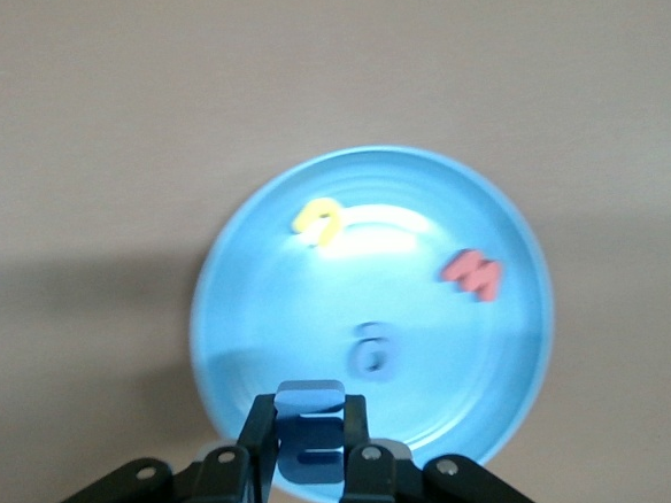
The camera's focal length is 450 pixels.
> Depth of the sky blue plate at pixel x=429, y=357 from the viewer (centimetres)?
26.5 cm.
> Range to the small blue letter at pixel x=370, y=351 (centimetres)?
25.8 cm.
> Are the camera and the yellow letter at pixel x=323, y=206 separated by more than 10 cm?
Yes.
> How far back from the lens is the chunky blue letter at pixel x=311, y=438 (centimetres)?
13.8 cm.
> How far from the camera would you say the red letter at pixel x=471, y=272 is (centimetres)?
26.3 cm.
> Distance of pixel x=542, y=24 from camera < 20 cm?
No.
